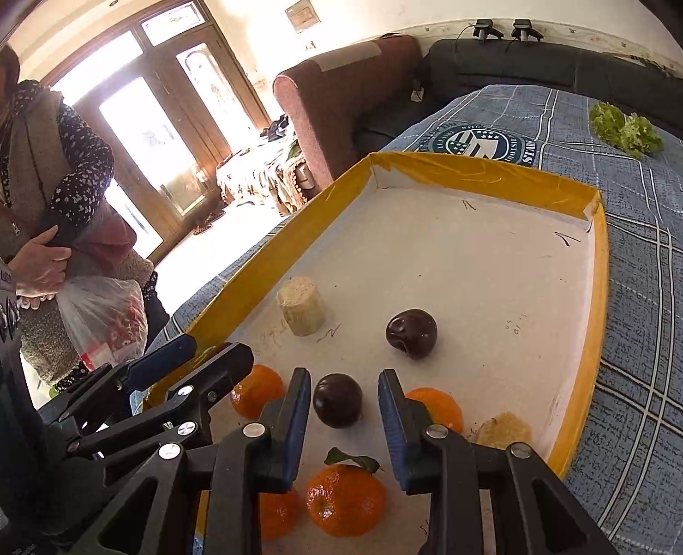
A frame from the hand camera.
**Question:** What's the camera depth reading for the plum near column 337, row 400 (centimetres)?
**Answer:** 12.5 centimeters

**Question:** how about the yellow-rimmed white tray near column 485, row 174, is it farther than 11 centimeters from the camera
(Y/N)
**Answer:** Y

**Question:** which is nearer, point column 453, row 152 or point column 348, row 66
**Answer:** point column 453, row 152

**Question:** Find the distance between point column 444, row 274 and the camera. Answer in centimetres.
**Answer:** 18.9 centimeters

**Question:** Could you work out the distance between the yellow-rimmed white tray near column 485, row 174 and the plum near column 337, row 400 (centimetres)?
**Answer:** 21.4 centimeters

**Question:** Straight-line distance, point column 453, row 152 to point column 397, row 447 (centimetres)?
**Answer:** 32.8 centimeters

